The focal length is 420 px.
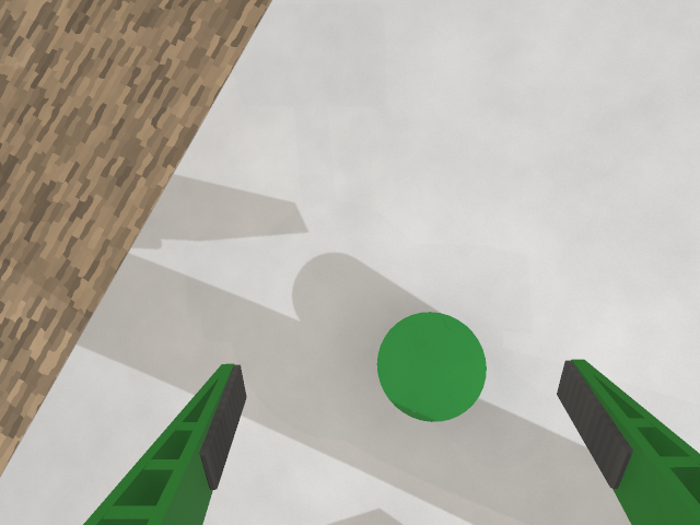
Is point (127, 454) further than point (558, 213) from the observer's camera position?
Yes

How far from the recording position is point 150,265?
24.1 centimetres

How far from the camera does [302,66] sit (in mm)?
242

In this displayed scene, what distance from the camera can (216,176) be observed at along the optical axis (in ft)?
0.793

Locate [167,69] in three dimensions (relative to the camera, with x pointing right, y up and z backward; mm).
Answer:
(-530, 562, -1216)

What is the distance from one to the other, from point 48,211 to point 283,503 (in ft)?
4.410

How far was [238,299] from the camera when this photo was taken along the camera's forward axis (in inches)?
9.07

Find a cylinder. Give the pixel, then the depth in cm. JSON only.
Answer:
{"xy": [431, 366], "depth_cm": 17.1}

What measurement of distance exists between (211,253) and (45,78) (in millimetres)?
1462

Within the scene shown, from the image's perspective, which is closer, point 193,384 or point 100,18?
point 193,384

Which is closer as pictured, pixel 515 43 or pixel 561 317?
pixel 561 317

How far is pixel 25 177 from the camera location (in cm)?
124.8

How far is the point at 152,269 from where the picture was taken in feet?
0.790

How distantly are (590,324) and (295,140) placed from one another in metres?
0.180

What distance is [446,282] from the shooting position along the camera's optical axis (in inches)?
8.42

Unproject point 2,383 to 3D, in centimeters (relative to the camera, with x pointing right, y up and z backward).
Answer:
(-97.7, -34.0, -117.5)

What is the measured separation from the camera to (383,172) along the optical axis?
0.226m

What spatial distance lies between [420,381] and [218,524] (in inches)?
5.47
